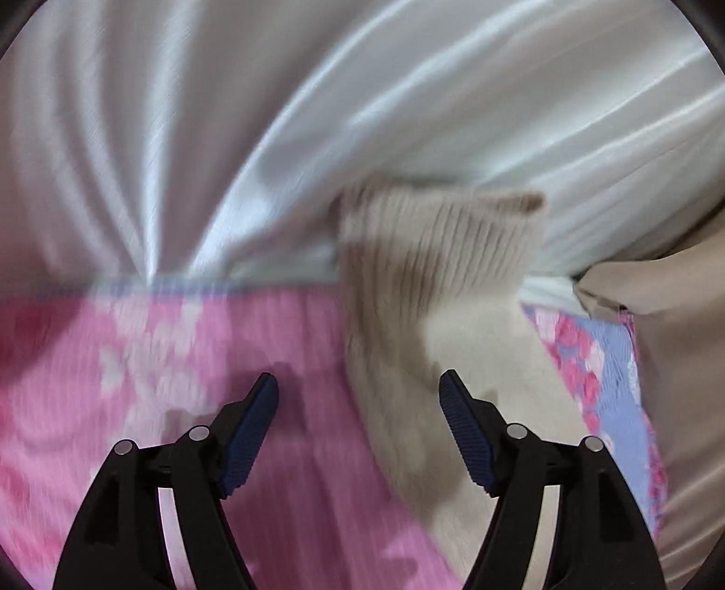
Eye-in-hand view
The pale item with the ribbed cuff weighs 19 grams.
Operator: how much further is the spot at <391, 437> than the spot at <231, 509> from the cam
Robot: Depth difference is 2.9 cm.
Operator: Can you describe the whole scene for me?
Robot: A pale sock-like item with a ribbed cuff lies on pink and blue floral fabric. Shiny silvery-white cloth hangs in folds behind it, and there is some beige fabric on the right. Two black gripper fingers with dark blue tips reach in from the bottom.
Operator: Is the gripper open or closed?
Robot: It is open.
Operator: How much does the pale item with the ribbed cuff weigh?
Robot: 19 grams
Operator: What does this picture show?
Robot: It shows a two-fingered gripper near a pale, ribbed-cuff piece of clothing on floral fabric, with shiny white cloth behind.
